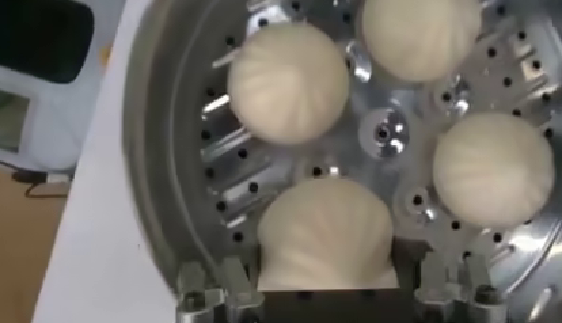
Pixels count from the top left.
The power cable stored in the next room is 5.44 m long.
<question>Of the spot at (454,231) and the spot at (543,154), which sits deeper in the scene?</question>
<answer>spot at (454,231)</answer>
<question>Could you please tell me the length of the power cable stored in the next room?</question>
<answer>5.44 m</answer>
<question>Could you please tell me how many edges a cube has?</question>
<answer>A cube has twelve edges.</answer>
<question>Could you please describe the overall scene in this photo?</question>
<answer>Four pale, pleated buns sit in a round metal steamer with a perforated base, seen from above. The steamer rests on a white surface, and one bun is right by the gripper at the bottom edge. Some dark and pale objects and a patch of brown can be seen at the left.</answer>
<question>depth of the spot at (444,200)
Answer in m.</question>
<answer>0.270</answer>
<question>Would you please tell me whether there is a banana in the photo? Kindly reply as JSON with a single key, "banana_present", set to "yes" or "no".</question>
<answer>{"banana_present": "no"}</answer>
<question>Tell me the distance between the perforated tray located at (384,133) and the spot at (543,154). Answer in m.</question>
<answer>0.097</answer>
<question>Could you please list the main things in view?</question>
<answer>Buns, metal steamer, white surface, gripper</answer>
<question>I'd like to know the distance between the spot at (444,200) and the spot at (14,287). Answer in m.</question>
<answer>1.277</answer>
